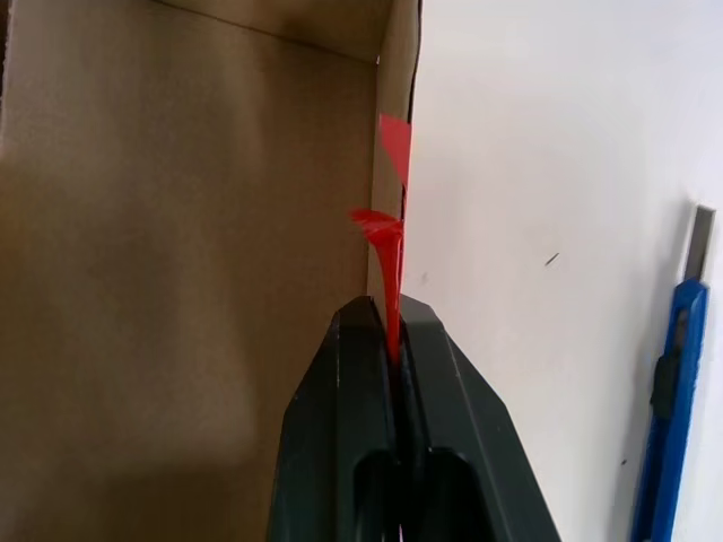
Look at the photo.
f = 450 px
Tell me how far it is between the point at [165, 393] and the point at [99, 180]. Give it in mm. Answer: Close to 62 mm.
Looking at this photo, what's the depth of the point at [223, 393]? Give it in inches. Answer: Looks like 4.8 in.
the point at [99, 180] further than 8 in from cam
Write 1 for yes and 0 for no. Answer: 0
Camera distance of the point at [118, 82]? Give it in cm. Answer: The depth is 12.4 cm.
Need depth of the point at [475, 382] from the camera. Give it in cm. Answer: Maybe 6.6 cm.
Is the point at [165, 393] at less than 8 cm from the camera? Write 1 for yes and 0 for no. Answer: 0
